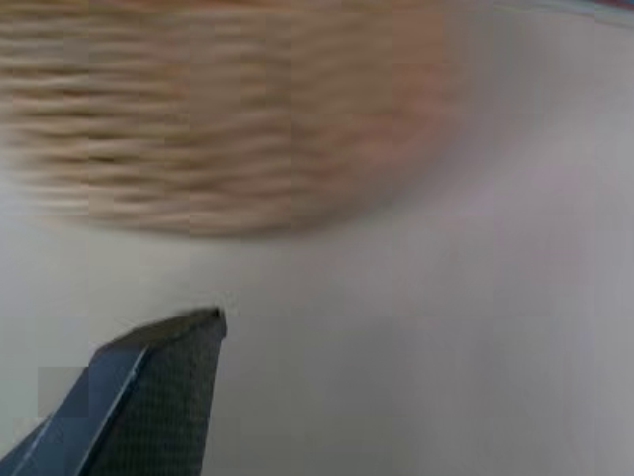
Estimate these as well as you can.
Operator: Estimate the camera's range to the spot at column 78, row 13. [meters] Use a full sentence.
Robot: From the lens, the spot at column 78, row 13 is about 0.163 meters away.
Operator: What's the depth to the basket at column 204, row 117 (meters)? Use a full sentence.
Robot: The camera depth at the basket at column 204, row 117 is 0.181 meters.
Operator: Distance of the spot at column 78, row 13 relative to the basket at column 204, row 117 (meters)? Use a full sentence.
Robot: The segment joining the basket at column 204, row 117 and the spot at column 78, row 13 has a length of 0.039 meters.
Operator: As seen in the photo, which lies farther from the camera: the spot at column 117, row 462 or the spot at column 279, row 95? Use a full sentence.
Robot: Checking the spot at column 117, row 462 against the spot at column 279, row 95, the farther from the camera turns out to be the spot at column 279, row 95.
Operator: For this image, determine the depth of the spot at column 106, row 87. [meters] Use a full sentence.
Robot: The camera is separated from the spot at column 106, row 87 by 0.177 meters.
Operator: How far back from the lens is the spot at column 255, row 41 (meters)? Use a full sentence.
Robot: In camera coordinates, the spot at column 255, row 41 has a depth of 0.169 meters.
